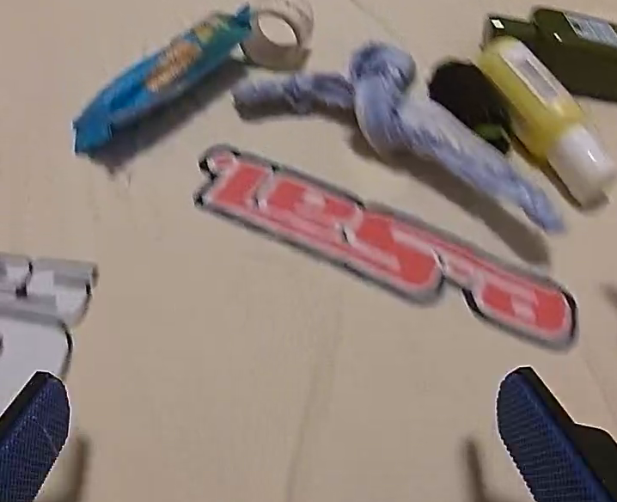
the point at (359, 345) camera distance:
153 mm
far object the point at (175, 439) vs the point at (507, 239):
the point at (507, 239)
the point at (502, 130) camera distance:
193 mm
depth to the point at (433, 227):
185 mm
